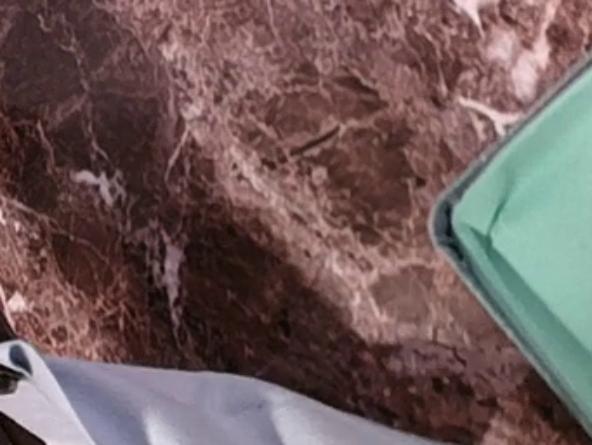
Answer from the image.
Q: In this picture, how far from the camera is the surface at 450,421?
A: approximately 14.4 centimeters
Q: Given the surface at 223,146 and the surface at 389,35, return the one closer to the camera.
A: the surface at 389,35
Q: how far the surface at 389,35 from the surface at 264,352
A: approximately 9.7 centimeters
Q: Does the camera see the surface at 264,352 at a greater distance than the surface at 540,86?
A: yep
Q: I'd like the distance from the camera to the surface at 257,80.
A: approximately 17.7 centimeters
